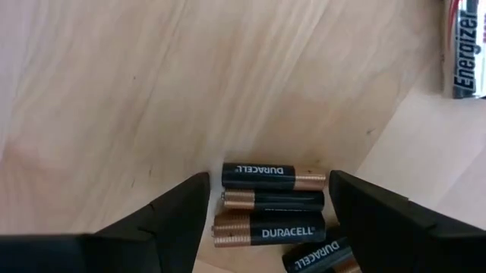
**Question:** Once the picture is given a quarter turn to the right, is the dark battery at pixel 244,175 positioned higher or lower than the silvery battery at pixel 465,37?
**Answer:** Higher.

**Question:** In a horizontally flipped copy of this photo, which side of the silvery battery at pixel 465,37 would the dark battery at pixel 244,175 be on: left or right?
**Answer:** Right.

